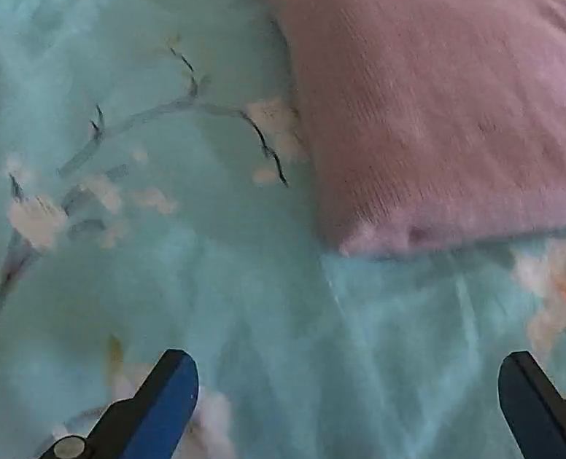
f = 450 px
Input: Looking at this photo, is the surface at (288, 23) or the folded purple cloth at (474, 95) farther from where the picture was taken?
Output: The surface at (288, 23)
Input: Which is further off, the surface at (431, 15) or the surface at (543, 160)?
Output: The surface at (431, 15)
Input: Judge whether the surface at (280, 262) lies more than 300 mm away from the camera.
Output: No
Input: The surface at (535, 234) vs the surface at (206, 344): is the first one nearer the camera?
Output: No
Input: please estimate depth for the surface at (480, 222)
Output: About 149 mm
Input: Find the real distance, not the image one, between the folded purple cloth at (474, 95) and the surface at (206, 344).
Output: About 140 mm
